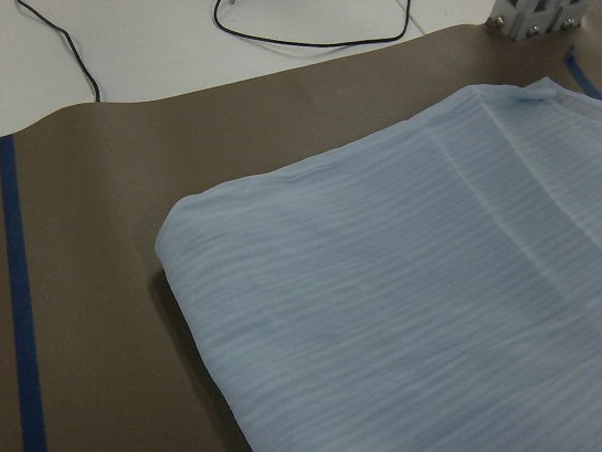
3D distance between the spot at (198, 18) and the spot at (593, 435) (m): 0.53
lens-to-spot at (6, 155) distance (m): 0.32
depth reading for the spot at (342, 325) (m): 0.27
